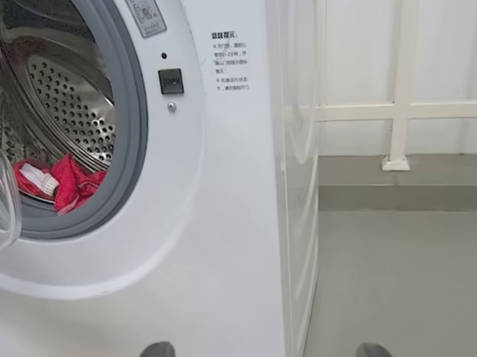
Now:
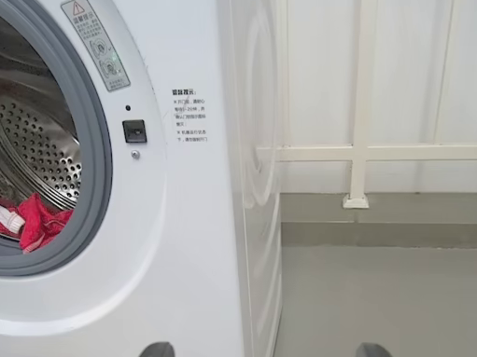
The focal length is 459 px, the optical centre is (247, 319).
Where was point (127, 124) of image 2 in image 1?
[163, 73]
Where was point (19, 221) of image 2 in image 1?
[52, 182]
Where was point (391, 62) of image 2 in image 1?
[437, 11]
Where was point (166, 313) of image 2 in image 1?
[202, 278]
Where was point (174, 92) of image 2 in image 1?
[213, 36]
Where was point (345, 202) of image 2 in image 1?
[385, 164]
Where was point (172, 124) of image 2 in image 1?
[211, 71]
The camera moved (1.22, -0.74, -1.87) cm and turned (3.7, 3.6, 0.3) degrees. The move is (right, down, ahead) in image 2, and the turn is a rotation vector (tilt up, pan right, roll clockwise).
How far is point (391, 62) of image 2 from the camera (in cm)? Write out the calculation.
Same point in image 1: (437, 11)
Lens distortion: too large to triangulate
Estimated depth ≈ 123.3 cm
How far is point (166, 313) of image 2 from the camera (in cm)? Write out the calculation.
Same point in image 1: (202, 278)
Lens distortion: small
Corrected for the turn = (202, 278) rotated by (-3.7, -3.6, -0.3) degrees = (173, 308)
Disparity in x = 173 - 166 = 7 px, too small to triangulate
Estimated depth ≈ 56.1 cm
